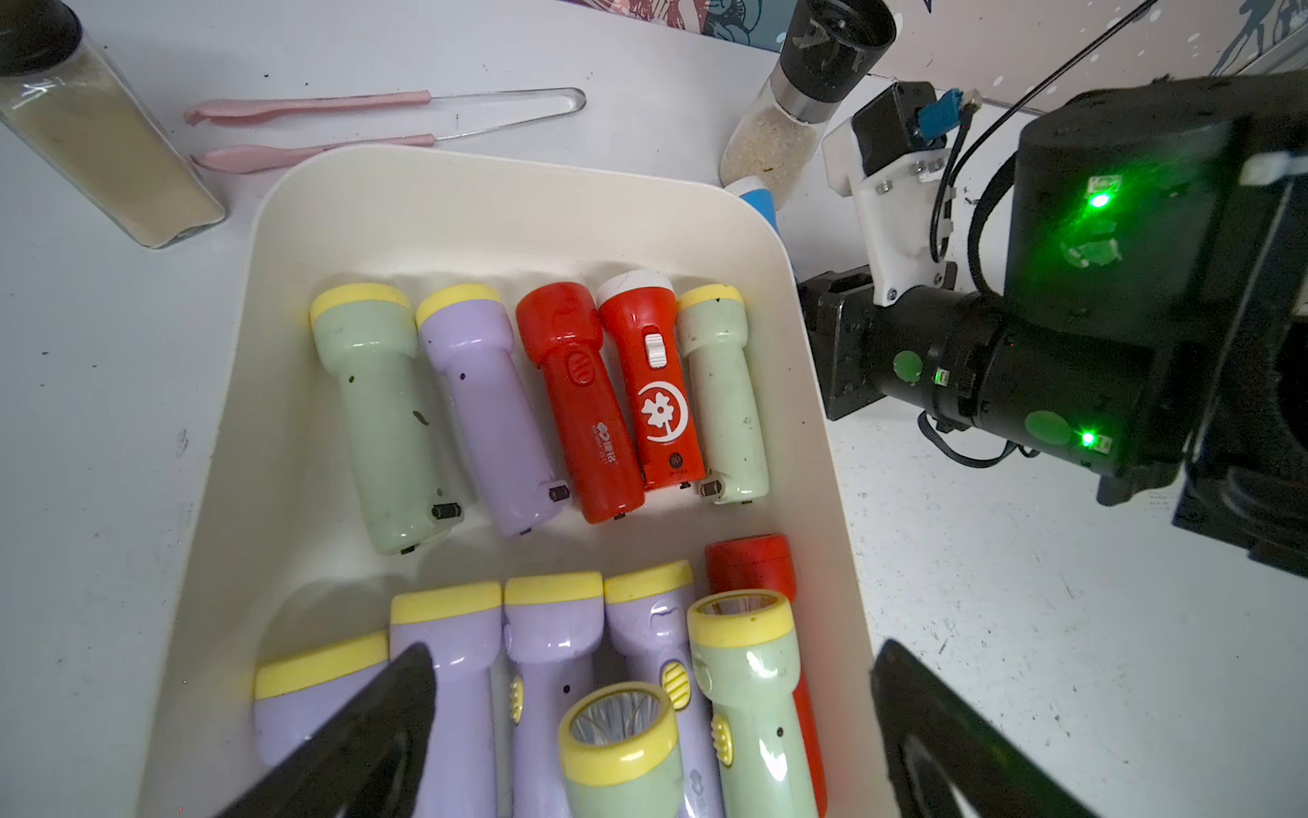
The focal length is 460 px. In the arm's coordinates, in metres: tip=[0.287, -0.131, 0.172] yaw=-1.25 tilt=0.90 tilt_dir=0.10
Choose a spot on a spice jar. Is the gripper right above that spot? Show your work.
Spice jar: pixel (842, 35)
Where the gripper would land: (581, 632)
Error right in the image ≈ 0.121 m
Error up in the image ≈ 0.287 m
Image right, in the arm's axes = (cos(yaw), sin(yaw)) = (cos(-1.25), sin(-1.25)) = (0.315, -0.949)
Image up, in the arm's axes = (-sin(yaw), cos(yaw)) = (0.949, 0.315)
Move = error right × image right + error up × image up = 0.121 × (0.315, -0.949) + 0.287 × (0.949, 0.315) = (0.310, -0.024) m
New position = tip + move = (0.287, -0.131) + (0.310, -0.024) = (0.597, -0.155) m
Distance to move = √(0.310² + (-0.024)²) = 0.311 m
Lined up (within 0.02 m)? 0.311 ≥ 0.02, so no
